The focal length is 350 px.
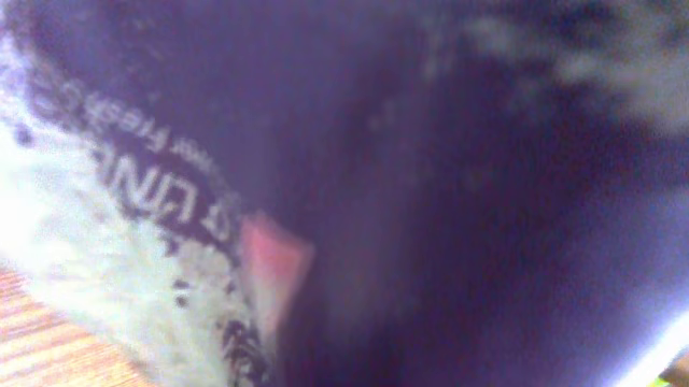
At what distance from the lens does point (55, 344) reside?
6.04 inches

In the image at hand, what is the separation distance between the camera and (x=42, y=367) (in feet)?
0.505

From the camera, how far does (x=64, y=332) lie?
0.154m

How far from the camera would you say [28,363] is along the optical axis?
0.497 ft

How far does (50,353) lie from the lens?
6.05 inches
